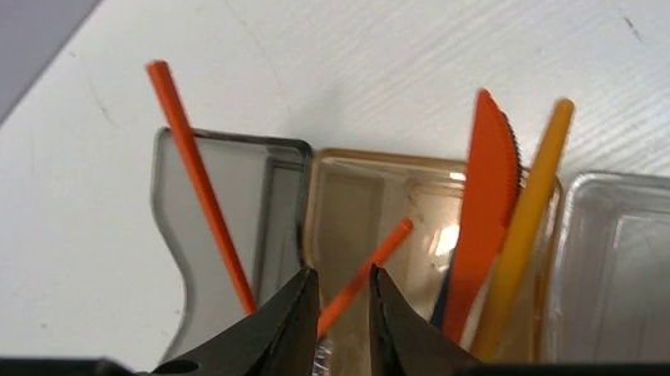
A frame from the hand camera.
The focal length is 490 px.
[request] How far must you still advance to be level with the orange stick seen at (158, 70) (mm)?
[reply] 74 millimeters.
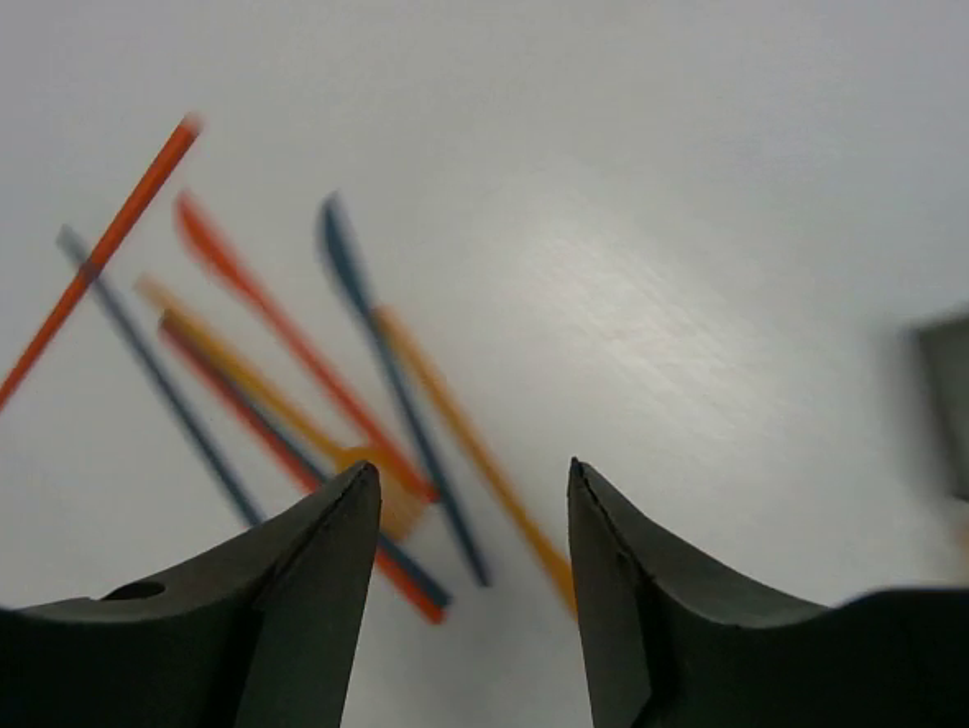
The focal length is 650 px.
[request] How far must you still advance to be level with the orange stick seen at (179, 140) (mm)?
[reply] 201 millimeters.
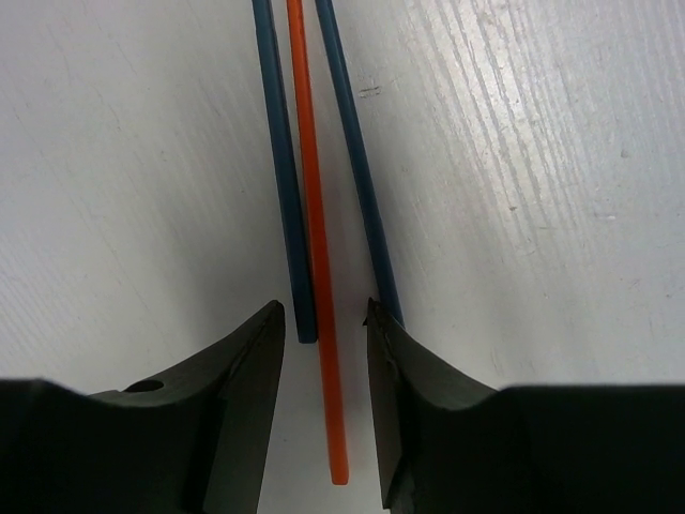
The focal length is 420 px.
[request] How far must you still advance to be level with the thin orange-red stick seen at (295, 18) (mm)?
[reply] 49 millimeters.
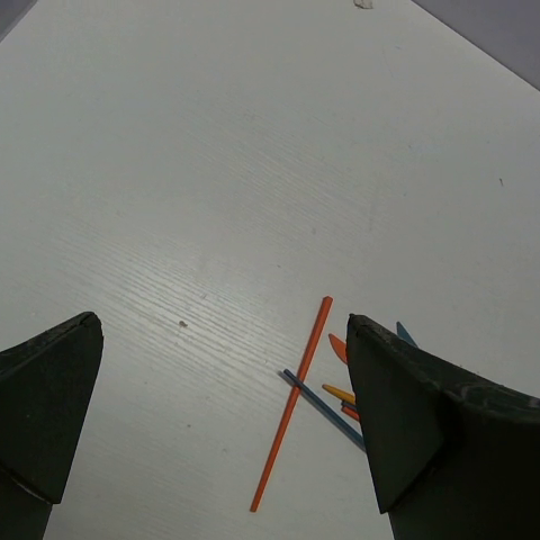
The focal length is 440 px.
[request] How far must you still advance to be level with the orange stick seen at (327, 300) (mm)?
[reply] 155 millimeters.
